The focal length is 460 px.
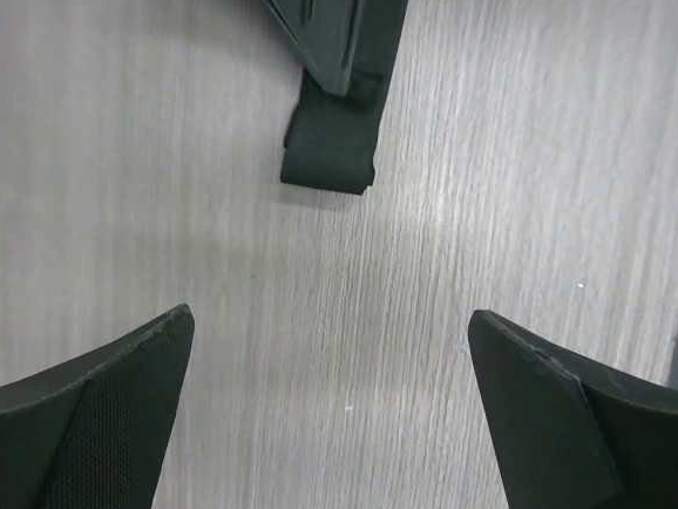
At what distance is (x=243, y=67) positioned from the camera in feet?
0.796

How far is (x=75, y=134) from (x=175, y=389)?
0.599 ft

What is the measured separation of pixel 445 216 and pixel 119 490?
7.68 inches

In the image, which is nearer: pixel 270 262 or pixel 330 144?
pixel 330 144

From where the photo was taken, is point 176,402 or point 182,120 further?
point 182,120

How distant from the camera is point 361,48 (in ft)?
0.709

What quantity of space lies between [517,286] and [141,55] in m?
0.236

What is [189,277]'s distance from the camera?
0.255 meters

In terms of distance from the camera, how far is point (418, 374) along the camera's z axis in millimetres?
255

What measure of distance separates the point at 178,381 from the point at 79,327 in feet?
0.518

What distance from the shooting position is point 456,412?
0.257 metres

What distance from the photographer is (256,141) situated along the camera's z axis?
0.807 feet

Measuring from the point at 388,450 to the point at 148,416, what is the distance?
18.0cm

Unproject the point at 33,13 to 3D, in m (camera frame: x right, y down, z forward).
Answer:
(-0.161, -0.127, 0.244)

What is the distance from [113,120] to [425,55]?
6.66 inches

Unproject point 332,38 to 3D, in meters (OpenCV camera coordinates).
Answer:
(-0.003, -0.098, 0.209)

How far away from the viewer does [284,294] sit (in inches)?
9.98

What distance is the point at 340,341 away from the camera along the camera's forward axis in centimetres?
25.5

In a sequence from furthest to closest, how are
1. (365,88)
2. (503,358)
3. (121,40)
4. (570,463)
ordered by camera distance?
(121,40), (365,88), (503,358), (570,463)

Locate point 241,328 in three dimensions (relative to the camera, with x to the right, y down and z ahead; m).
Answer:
(-0.054, 0.041, 0.256)

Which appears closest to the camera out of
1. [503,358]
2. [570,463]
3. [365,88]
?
[570,463]

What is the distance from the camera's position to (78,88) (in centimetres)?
24.7

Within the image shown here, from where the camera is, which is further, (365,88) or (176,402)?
(365,88)
